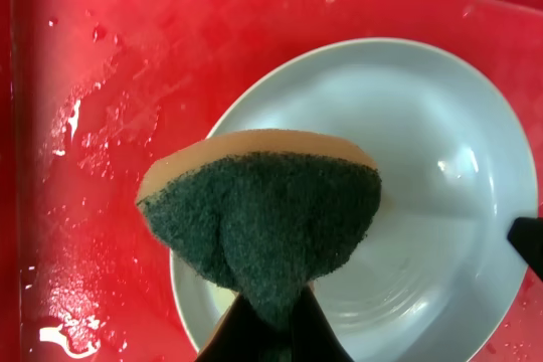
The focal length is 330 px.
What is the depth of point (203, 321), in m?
0.155
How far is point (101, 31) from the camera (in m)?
0.130
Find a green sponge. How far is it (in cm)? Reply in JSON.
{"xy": [262, 216], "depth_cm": 7.4}
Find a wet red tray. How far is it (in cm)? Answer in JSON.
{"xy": [131, 69], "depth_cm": 13.5}
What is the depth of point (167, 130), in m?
0.143
